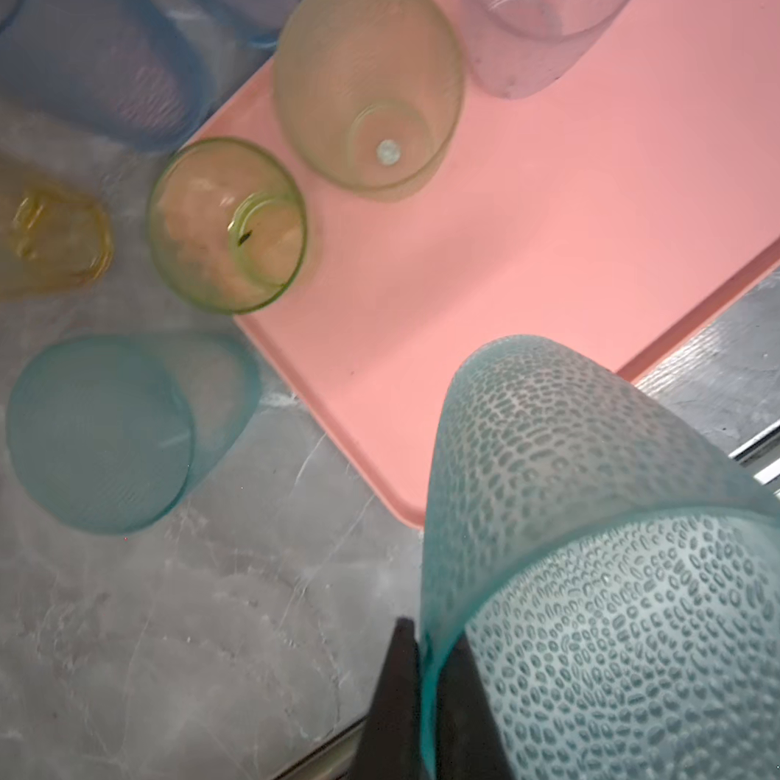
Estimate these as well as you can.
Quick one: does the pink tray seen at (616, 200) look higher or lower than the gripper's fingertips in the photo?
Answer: Higher.
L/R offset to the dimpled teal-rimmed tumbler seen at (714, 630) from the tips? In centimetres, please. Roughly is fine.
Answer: 6 centimetres right.
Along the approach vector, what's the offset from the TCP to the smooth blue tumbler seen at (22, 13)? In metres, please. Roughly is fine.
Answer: 0.13 metres.
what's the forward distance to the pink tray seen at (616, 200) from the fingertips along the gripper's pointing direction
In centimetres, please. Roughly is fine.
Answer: 25 centimetres.
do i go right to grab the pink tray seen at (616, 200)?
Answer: Yes.
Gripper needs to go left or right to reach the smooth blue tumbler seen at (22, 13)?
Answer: Left.
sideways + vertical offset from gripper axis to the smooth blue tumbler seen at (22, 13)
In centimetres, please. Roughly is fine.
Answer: 13 centimetres left, 11 centimetres up.
